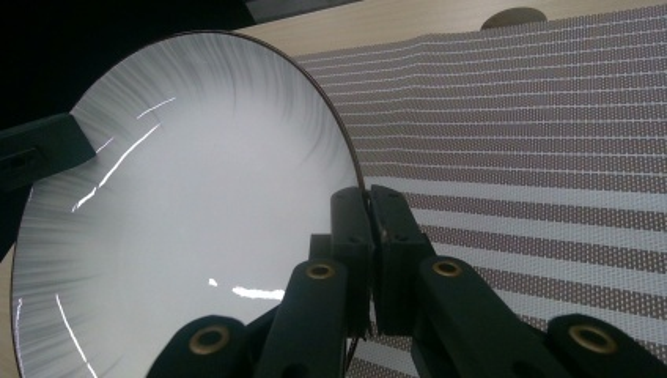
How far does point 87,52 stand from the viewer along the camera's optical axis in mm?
984

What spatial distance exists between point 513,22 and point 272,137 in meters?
0.248

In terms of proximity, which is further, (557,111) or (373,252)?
(557,111)

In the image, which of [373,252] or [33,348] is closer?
[373,252]

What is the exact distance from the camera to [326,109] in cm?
14.4

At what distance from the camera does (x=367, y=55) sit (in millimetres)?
342

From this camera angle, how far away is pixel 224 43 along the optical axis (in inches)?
6.34

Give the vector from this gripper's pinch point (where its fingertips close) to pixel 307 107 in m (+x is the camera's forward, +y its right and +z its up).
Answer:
(0.040, -0.020, 0.042)

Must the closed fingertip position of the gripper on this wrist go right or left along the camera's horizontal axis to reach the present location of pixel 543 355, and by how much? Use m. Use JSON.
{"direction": "right", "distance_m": 0.021}

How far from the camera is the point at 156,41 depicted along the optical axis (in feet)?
0.546

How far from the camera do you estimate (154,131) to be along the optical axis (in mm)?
184

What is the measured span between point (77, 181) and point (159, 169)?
0.044 meters

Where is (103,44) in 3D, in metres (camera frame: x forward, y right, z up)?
(1.010, -0.684, 0.428)

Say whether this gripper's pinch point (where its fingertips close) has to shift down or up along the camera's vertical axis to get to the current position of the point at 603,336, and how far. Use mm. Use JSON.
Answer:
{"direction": "down", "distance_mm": 17}

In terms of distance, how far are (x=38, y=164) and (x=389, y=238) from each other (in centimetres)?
18.0

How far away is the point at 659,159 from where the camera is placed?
7.68 inches

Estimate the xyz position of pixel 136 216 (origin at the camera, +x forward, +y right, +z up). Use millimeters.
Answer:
(188, -109, -15)

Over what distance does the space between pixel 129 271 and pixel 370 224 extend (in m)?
0.152

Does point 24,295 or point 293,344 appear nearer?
point 293,344

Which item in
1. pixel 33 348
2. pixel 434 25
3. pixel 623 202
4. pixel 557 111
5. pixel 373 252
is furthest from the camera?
pixel 434 25

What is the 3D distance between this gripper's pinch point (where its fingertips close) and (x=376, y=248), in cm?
3.0

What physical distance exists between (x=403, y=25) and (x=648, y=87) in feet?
0.676

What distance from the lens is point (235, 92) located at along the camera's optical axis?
0.169 m

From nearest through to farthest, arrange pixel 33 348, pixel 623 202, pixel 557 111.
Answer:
1. pixel 33 348
2. pixel 623 202
3. pixel 557 111

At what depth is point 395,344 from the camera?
20.2 centimetres

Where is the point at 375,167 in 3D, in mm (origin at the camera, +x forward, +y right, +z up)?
(270, 33, 16)

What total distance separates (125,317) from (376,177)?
0.183 metres
